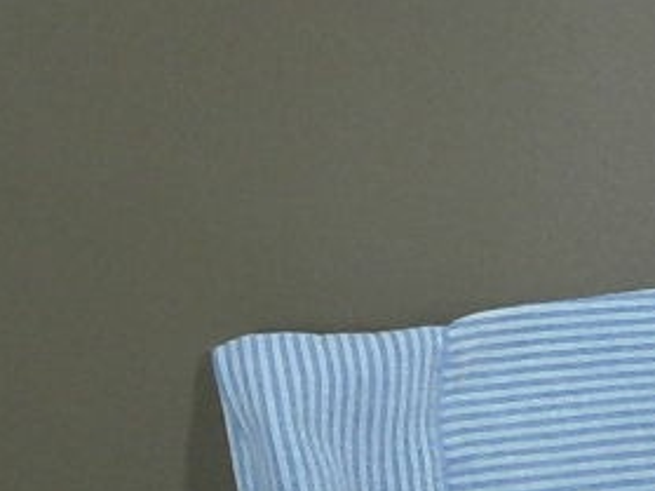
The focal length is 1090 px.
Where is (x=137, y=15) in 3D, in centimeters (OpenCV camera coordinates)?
(-3.6, -4.4, 20.8)

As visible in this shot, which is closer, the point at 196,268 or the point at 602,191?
the point at 196,268

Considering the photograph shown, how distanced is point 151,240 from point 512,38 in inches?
3.41

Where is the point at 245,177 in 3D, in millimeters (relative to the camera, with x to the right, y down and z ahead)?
(-15, -13, 206)

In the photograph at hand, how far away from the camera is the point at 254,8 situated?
21.4 cm

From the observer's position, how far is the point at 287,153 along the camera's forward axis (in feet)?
0.685

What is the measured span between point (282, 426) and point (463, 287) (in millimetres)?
47

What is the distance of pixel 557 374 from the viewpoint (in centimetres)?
20.7

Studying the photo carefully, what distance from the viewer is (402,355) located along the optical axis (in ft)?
0.650

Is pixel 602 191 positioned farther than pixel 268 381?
Yes

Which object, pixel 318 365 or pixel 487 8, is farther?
pixel 487 8

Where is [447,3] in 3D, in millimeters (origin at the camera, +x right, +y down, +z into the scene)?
(25, -50, 224)

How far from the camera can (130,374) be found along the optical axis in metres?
0.193

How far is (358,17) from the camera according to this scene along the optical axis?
0.717 ft

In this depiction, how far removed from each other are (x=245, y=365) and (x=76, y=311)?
3.1cm

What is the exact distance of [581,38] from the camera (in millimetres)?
230

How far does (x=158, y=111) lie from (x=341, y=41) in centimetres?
4.0

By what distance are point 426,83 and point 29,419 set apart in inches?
3.90

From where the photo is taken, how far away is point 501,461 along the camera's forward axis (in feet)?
0.652

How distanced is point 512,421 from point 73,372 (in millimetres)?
79

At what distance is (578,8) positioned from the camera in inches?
9.11
